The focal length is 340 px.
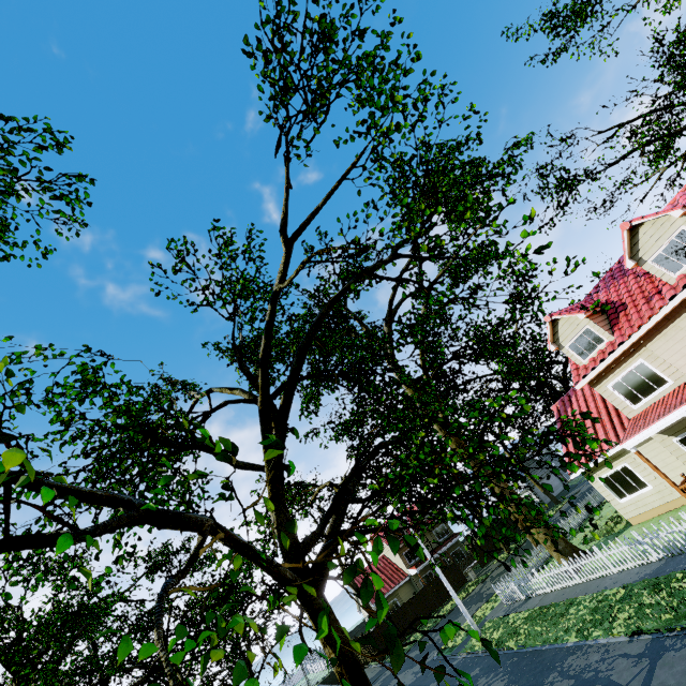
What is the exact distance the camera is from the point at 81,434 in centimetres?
578

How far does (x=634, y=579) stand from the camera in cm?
1288

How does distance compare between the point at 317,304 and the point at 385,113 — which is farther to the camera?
the point at 317,304

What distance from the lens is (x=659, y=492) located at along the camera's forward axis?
52.6ft

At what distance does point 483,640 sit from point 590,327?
17653 millimetres

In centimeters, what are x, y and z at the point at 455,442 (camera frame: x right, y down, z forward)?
(727, 644, 2227)

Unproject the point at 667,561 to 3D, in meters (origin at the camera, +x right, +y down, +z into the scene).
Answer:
(11.75, 7.90, 12.43)

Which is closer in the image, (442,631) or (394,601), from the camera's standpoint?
(442,631)

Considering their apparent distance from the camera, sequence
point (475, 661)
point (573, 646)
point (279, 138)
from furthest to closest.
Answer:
point (475, 661) > point (573, 646) > point (279, 138)

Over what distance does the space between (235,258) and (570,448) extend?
69.1 feet

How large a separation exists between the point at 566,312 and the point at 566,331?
100cm

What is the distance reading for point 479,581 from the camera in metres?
31.9

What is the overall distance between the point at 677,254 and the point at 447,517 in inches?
588

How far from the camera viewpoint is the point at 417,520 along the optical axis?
4547 millimetres

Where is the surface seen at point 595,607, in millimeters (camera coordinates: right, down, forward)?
(9602, 10050, 13047)

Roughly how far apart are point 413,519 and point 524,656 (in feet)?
49.5

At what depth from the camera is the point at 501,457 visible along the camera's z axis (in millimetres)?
3438

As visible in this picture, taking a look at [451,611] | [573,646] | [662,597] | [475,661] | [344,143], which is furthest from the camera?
[451,611]

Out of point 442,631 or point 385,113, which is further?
point 385,113

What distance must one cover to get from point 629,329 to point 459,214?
10.0 m

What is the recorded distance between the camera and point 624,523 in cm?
1858

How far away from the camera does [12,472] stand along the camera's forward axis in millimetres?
1484

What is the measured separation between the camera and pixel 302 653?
1.40 m
